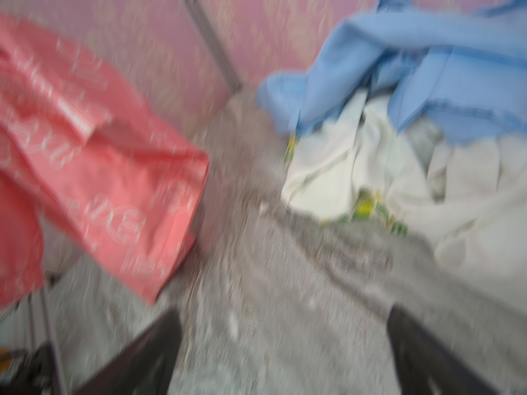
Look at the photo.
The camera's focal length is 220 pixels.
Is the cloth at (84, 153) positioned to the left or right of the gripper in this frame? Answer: Left
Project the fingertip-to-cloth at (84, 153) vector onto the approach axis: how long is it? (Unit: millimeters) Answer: 200 millimetres
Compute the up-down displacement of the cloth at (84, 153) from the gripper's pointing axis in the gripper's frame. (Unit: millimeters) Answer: Up 6 millimetres
